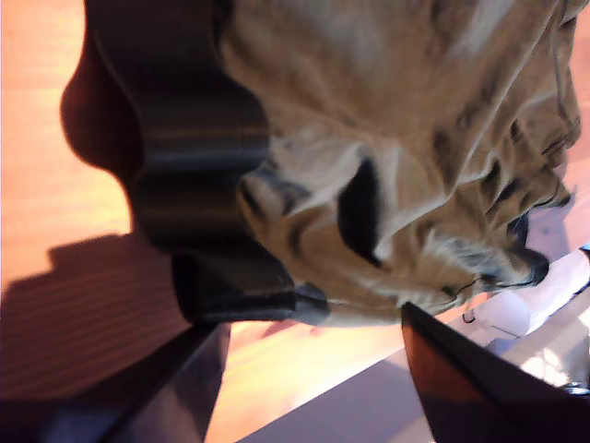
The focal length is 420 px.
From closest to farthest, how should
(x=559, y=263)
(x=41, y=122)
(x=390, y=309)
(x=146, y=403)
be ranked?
1. (x=146, y=403)
2. (x=41, y=122)
3. (x=390, y=309)
4. (x=559, y=263)

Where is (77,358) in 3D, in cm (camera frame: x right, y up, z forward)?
(-6.9, -3.9, 12.7)

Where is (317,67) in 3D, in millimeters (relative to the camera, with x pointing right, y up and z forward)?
(4, 60, 154)

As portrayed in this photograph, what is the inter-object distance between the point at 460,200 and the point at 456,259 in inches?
1.38

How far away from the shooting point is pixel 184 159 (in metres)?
0.12

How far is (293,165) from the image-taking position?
152mm

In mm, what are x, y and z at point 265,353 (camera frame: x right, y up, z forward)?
(-17, -52, 175)

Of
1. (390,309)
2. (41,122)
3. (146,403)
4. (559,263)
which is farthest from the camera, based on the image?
(559,263)

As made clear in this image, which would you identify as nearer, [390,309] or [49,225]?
[49,225]

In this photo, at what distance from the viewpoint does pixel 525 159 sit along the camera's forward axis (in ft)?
0.89

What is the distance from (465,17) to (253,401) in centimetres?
19.8

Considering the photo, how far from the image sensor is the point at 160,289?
0.14m

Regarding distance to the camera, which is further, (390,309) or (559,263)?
(559,263)

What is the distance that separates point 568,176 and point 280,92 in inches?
11.44

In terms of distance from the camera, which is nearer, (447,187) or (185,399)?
(185,399)

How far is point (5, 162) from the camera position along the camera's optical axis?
0.10 metres

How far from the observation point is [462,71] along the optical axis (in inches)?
8.23

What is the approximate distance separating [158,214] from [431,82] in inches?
5.63

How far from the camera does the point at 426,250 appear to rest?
0.23 m

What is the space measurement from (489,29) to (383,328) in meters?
0.16

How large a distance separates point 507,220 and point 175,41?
9.28 inches

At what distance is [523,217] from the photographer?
29.6cm

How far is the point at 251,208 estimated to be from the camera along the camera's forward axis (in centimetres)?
14.9
